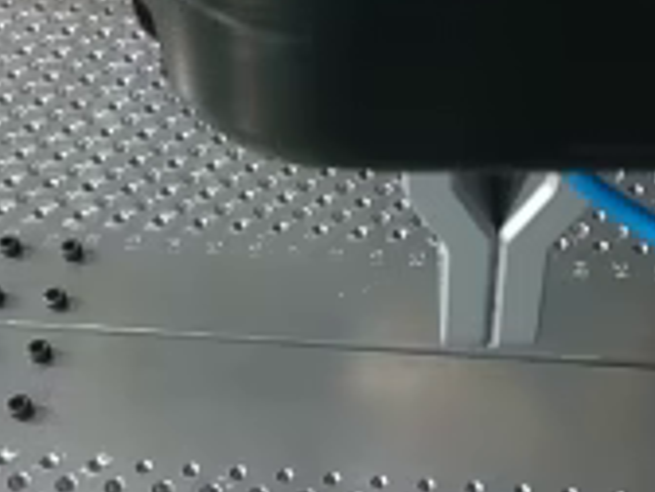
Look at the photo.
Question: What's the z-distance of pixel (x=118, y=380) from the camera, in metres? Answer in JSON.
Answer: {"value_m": 0.534}

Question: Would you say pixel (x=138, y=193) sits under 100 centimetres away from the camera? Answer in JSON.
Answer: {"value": true}

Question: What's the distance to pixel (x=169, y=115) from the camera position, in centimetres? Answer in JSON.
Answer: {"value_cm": 64.9}

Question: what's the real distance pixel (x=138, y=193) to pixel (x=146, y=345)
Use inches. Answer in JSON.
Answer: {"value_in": 3.8}

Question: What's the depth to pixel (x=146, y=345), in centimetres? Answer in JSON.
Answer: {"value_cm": 54.7}

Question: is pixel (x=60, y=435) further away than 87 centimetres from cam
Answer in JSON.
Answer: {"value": false}

